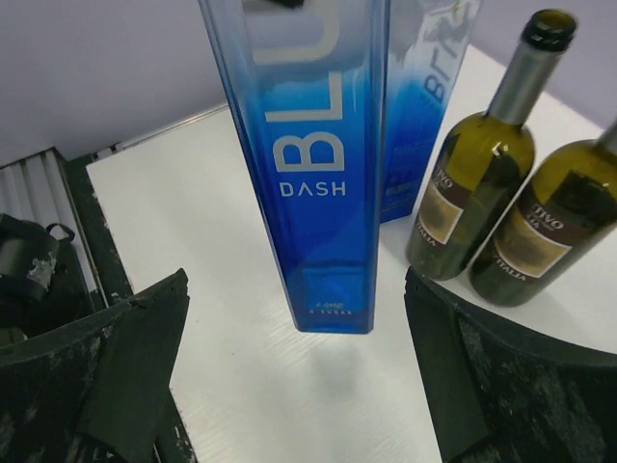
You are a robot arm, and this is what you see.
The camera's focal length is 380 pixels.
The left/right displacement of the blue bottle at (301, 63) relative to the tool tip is 3 mm to the right.
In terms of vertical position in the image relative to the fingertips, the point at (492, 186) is further up.
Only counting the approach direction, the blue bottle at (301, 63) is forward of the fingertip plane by 40 mm.
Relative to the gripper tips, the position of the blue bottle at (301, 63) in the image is higher.
